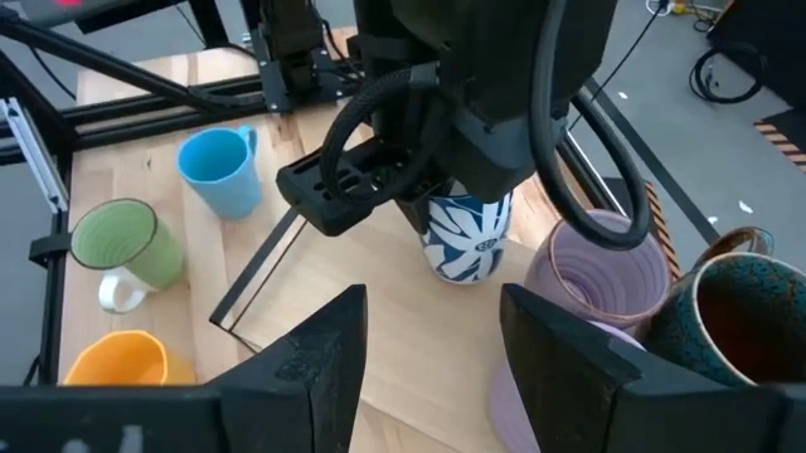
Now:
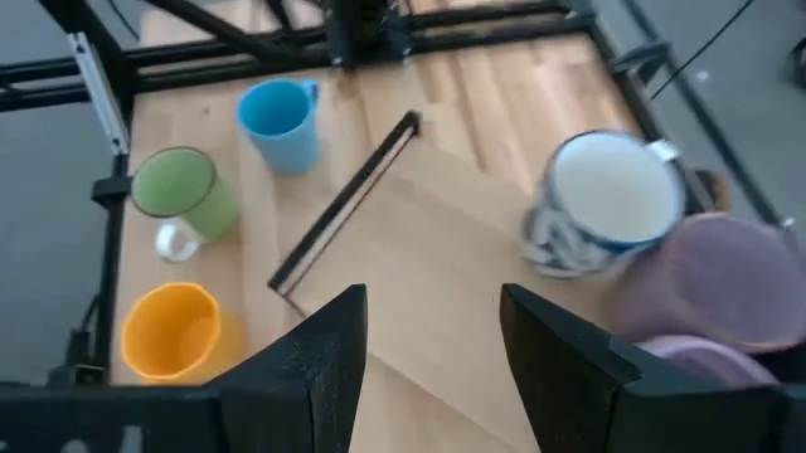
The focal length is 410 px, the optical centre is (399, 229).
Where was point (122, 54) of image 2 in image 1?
[58, 114]
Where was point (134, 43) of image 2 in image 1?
[70, 103]
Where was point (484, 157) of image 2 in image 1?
hidden
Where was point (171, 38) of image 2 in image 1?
[108, 96]
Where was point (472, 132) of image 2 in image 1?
hidden
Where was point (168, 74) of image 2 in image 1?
[106, 130]
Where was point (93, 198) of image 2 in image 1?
[32, 258]
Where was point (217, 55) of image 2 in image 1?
[155, 109]
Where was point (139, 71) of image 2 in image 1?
[76, 129]
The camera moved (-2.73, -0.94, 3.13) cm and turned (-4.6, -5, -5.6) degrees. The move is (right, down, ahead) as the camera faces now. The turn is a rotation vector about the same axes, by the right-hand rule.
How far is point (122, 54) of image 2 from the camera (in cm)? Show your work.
Same point in image 1: (58, 114)
Lens distortion: small
With the camera's turn undone = (58, 114) rotated by (4.6, 5, 5.6) degrees = (120, 56)
Parallax in x = 120 − 122 = -2 px, too small to triangulate
Estimated depth ≈ 57.4 cm
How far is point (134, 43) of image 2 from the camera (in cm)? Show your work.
Same point in image 1: (70, 103)
Lens distortion: small
With the camera's turn undone = (70, 103) rotated by (4.6, 5, 5.6) degrees = (131, 46)
Parallax in x = 131 − 134 = -3 px, too small to triangulate
Estimated depth ≈ 65.5 cm
